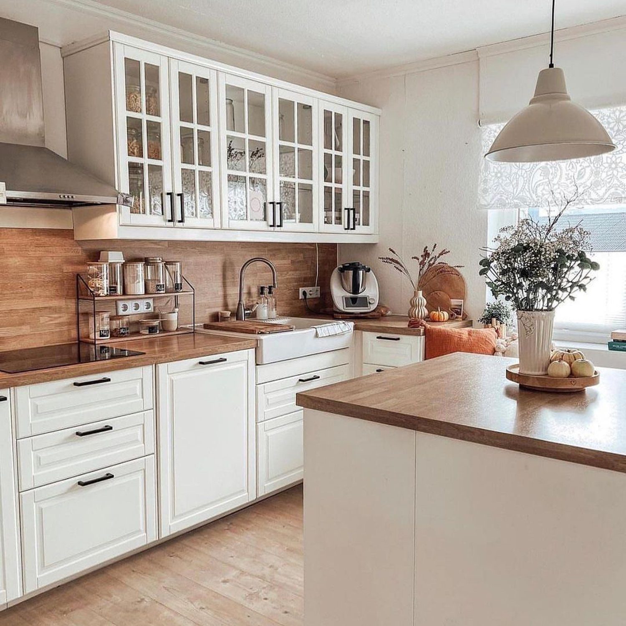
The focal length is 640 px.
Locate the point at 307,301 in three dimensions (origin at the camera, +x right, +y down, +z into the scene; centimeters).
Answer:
(-4, -8, 446)

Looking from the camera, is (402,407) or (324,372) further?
(324,372)

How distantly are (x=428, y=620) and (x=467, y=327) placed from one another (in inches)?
101

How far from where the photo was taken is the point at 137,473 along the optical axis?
2766mm

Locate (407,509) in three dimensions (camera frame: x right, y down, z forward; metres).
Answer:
(0.26, 0.53, 1.74)

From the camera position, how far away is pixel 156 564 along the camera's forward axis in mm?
2799

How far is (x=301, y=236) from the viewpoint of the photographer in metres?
3.88

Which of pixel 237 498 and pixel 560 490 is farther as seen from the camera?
pixel 237 498

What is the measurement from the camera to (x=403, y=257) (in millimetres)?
4395

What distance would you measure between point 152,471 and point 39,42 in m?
2.03

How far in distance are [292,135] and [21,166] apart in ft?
5.35

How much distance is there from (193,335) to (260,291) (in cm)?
71

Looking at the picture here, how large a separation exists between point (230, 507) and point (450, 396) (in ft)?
5.48

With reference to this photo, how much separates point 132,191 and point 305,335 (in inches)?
46.2

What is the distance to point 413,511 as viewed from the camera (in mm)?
1730

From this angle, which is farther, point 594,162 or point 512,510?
point 594,162

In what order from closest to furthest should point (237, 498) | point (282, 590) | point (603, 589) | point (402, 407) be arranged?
point (603, 589) < point (402, 407) < point (282, 590) < point (237, 498)

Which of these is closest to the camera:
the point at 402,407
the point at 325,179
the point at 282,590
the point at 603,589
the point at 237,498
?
the point at 603,589

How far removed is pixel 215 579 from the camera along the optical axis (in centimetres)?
266

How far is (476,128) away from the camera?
4.00 m

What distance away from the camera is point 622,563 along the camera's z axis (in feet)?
4.60

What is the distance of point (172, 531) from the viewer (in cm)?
292

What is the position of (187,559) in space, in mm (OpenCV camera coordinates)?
(-552, 1087, 2830)
